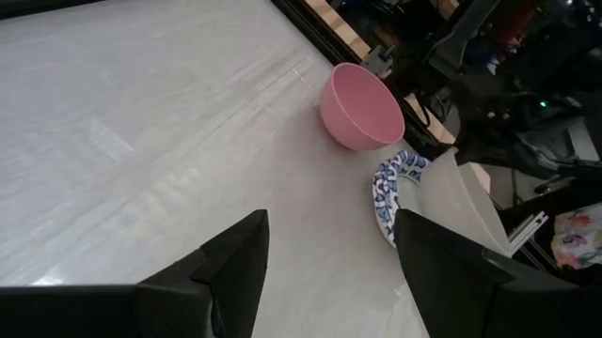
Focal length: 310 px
<question>How far to go forward till I'm level with the blue-patterned white bowl @ (402,168) (centimeters)? Tell me briefly.</question>
<answer>I'd say 35.4 cm.</answer>
<question>Measure how far the pink bowl @ (360,112) is from the gripper's fingertips. Measure in centimeters. Tell me briefly.</question>
<answer>Around 44.3 cm to the pink bowl @ (360,112).</answer>
<question>If you want to line up with the blue-patterned white bowl @ (402,168), is it a left or a right move? Tell me briefly.</question>
<answer>Looks like right.</answer>
